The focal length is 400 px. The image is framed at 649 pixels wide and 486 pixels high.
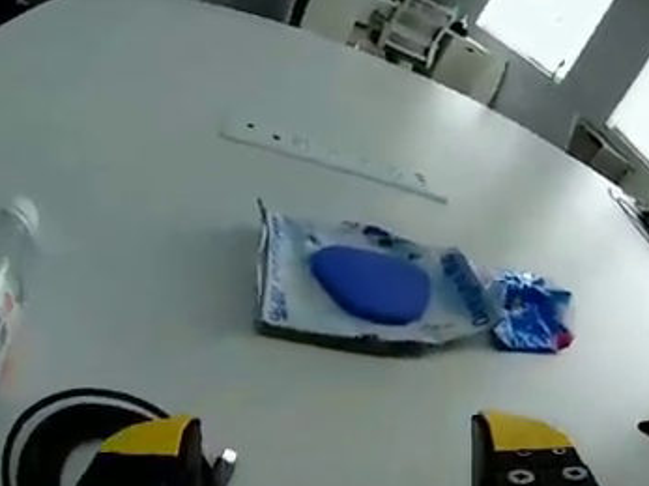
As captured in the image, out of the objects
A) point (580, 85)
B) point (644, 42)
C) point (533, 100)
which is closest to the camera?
point (644, 42)

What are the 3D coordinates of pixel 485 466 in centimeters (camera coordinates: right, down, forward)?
(3.9, 5.5, 8.0)

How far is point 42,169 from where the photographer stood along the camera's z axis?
0.889 ft

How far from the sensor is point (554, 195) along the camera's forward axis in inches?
29.33

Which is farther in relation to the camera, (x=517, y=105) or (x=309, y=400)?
(x=517, y=105)

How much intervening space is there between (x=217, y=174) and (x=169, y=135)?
0.246ft

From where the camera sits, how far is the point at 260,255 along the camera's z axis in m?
0.278

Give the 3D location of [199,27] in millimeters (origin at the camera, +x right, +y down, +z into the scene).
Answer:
(-237, -404, 637)

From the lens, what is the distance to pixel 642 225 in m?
1.072

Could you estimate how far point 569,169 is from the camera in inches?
40.23

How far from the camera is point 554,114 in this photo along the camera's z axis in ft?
8.647

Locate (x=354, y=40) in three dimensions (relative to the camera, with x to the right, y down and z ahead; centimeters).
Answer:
(24.4, -172.8, 305.0)

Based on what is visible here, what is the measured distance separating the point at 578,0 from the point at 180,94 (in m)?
3.659

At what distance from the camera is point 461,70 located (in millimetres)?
3065

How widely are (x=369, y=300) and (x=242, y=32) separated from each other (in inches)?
24.95

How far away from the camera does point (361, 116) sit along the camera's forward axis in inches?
23.04

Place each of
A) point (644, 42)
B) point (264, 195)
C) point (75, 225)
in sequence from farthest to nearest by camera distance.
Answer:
point (644, 42), point (264, 195), point (75, 225)

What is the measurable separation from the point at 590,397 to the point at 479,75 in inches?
135.18

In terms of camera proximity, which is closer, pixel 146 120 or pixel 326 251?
pixel 326 251

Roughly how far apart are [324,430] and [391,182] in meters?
0.322

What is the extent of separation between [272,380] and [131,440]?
15.3cm

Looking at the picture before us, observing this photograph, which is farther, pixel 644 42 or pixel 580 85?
pixel 580 85

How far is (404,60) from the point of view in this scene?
309.5 cm
